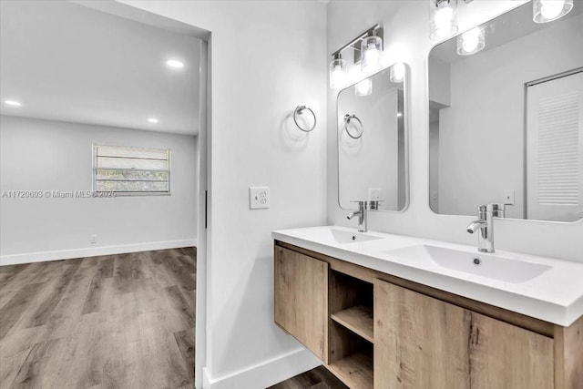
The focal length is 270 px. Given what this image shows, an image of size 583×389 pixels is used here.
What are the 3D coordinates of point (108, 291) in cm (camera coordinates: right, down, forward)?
(-212, 113, 317)

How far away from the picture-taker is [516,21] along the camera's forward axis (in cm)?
104

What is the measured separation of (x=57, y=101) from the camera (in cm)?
369

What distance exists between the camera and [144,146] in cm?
534

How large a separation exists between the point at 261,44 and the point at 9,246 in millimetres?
5355

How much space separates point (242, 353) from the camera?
5.24ft

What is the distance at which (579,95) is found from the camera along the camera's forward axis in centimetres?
91

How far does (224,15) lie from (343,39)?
2.53 feet

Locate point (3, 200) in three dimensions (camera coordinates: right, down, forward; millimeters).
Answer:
(-4536, 100, 4285)

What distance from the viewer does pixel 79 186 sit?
15.7 ft

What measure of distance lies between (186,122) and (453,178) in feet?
14.9

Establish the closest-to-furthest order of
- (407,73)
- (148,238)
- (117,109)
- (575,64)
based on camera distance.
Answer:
(575,64)
(407,73)
(117,109)
(148,238)

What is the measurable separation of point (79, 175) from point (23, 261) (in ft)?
5.20

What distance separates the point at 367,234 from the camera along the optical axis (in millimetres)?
1485

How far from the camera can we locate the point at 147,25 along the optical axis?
207 cm

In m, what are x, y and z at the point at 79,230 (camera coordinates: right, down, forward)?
(-3.74, 0.63, 4.81)

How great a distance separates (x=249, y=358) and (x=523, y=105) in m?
1.83

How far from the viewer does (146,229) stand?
5367 millimetres

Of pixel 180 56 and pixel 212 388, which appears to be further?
pixel 180 56

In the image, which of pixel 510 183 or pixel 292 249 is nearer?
pixel 510 183

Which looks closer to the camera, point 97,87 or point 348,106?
point 348,106

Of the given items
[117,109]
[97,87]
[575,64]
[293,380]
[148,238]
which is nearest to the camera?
[575,64]

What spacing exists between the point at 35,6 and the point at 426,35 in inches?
96.3
